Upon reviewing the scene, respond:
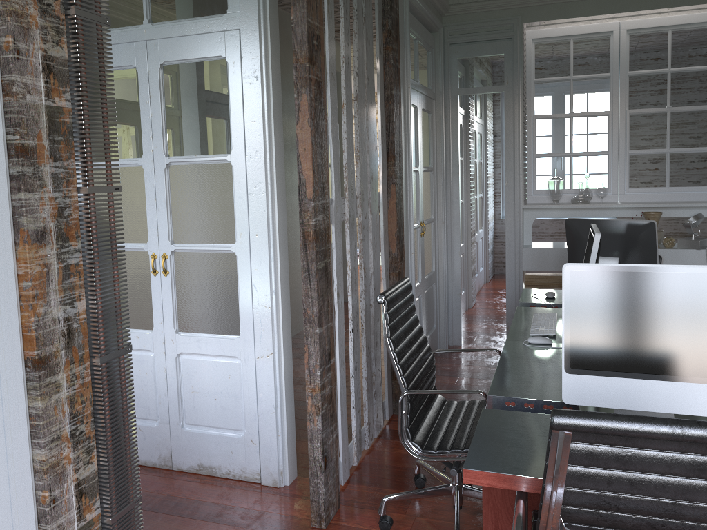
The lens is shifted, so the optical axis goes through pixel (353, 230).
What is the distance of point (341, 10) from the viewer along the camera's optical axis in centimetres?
293

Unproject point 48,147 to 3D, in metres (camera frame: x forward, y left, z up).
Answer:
(1.32, 0.66, 0.18)

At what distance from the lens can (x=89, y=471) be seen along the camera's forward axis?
4.69 ft

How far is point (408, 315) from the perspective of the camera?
270cm

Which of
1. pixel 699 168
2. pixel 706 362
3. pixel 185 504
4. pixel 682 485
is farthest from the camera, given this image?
pixel 699 168

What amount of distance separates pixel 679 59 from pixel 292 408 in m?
4.09

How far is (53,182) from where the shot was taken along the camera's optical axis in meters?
1.33

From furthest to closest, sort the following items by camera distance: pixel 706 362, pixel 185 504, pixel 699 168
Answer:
pixel 699 168 > pixel 185 504 > pixel 706 362

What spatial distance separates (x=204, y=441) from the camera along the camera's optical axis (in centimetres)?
309

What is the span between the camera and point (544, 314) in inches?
125

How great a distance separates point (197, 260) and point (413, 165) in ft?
6.22

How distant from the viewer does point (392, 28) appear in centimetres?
360

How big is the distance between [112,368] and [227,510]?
1.61 m

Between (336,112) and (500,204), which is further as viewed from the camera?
(500,204)

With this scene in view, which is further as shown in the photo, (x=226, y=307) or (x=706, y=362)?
(x=226, y=307)

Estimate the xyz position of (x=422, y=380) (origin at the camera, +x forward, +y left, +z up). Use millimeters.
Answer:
(2588, -291, -634)

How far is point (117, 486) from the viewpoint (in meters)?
1.49

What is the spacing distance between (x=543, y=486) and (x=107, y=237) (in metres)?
1.12

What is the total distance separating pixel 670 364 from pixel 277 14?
2.18 meters

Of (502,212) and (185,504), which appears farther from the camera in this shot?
(502,212)

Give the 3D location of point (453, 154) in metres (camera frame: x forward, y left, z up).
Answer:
(5.14, -0.84, 0.64)

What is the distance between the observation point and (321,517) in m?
2.60

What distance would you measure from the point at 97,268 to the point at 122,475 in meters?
0.52
